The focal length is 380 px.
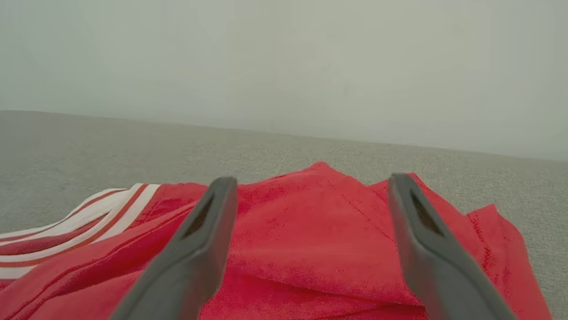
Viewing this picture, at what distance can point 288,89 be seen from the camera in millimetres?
567

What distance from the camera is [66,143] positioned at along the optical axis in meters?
0.433

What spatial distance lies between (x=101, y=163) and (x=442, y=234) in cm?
36.7

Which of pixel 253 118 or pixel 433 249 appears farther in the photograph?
pixel 253 118

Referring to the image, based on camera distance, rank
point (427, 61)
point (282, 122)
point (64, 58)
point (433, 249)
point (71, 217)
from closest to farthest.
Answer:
point (433, 249)
point (71, 217)
point (427, 61)
point (282, 122)
point (64, 58)

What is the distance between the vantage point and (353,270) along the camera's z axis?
0.655ft

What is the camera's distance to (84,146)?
42.2cm

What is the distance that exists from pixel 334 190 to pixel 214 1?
385mm

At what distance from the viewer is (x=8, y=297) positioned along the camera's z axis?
216mm

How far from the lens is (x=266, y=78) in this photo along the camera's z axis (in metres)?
0.573

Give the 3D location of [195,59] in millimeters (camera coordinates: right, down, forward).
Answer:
(-131, -152, 601)

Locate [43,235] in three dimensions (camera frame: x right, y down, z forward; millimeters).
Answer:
(-163, 52, 274)

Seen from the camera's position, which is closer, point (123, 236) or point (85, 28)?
point (123, 236)

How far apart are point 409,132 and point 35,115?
50.7cm

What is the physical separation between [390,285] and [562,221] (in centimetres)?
16.7

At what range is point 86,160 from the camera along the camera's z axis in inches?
15.52

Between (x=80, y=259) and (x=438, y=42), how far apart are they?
17.25 inches

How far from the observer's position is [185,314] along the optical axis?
0.256 feet

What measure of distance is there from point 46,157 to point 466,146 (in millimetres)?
501

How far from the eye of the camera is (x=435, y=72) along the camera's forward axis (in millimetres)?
479

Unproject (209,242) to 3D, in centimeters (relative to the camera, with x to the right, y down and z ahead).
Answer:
(-1.7, 2.0, 9.2)

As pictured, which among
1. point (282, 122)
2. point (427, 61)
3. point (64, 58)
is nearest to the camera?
point (427, 61)
